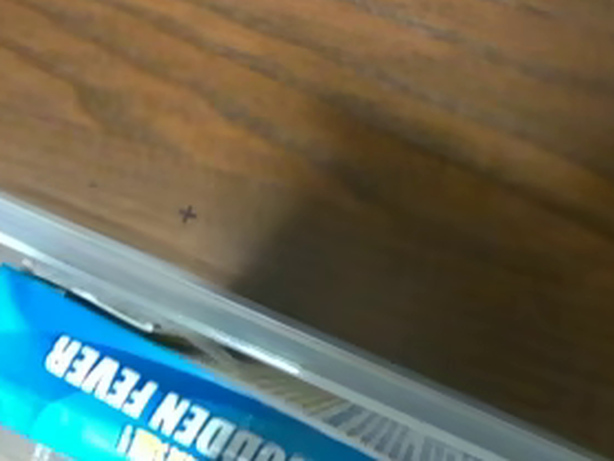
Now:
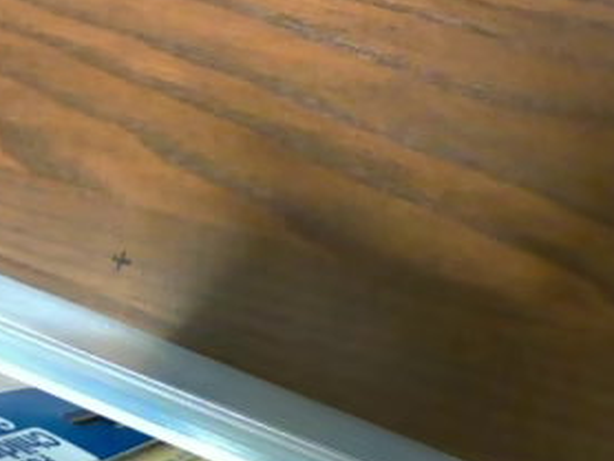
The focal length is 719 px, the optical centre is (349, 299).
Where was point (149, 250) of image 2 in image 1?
[213, 206]
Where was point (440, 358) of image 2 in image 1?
[482, 315]
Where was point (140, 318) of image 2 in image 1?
[204, 269]
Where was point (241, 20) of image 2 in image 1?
out of view
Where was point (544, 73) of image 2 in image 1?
[591, 52]
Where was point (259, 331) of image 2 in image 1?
[313, 285]
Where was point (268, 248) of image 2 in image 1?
[325, 207]
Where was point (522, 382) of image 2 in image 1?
[558, 340]
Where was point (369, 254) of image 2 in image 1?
[420, 216]
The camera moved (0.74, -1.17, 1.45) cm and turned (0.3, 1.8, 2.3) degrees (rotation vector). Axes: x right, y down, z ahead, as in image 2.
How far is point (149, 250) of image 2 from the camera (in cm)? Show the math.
Match in image 1: (213, 206)
Lens distortion: small
Without the rotation = (213, 206) rotated by (-0.3, -1.8, -2.3) degrees = (186, 215)
Shift in x = 186 - 149 = 37 px
Pixels from centre = 186 - 349 = -163 px
Depth = (focal length · move right - pixels from centre · move ahead) / shift = (719 · 0.74 - (-163) · 1.45) / 37 = (532.06 - (-236.35)) / 37 = 768.41 / 37 = 20.8 cm
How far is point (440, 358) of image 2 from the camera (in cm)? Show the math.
Match in image 1: (482, 315)
Lens distortion: small
Without the rotation = (482, 315) rotated by (-0.3, -1.8, -2.3) degrees = (459, 314)
Shift in y = 314 - 358 = -44 px
Pixels from centre = 314 - 299 = 15 px
Depth = (focal length · move down - pixels from centre · move ahead) / shift = (719 · (-1.17) - 15 · 1.45) / (-44) = (-841.23 - 21.75) / (-44) = -862.98 / (-44) = 19.6 cm
